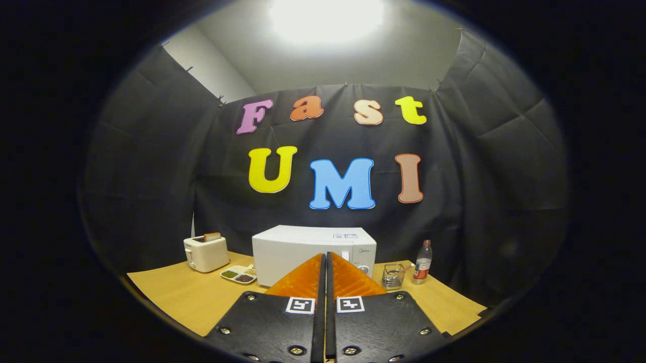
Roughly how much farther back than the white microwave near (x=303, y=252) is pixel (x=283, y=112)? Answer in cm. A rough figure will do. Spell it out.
fifty-two centimetres
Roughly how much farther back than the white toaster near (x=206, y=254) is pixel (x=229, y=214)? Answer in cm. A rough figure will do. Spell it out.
thirty-seven centimetres
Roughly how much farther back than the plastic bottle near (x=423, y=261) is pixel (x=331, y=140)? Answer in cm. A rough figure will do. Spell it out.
forty-three centimetres
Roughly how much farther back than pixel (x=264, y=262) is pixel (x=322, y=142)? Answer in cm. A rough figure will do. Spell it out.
forty-three centimetres
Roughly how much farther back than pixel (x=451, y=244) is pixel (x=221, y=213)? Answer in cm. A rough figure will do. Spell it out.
twenty-six centimetres
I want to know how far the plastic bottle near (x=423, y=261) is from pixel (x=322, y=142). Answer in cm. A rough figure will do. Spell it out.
eighty-one centimetres
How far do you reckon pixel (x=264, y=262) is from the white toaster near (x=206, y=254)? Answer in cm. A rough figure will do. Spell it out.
thirty-one centimetres
